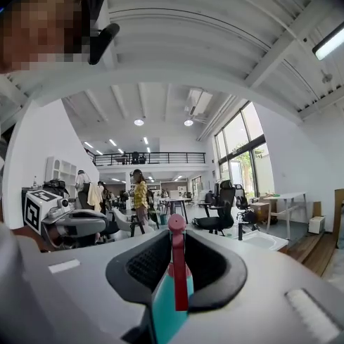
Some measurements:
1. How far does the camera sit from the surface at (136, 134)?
7.15 metres
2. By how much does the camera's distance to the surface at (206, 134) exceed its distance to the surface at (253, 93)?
5.49 metres
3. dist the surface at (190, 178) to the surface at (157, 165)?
2.73 metres
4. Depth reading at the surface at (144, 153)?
7.19 metres
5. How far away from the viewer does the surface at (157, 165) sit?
6.65 metres
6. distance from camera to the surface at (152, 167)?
6.61 metres
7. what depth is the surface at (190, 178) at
7.92 metres
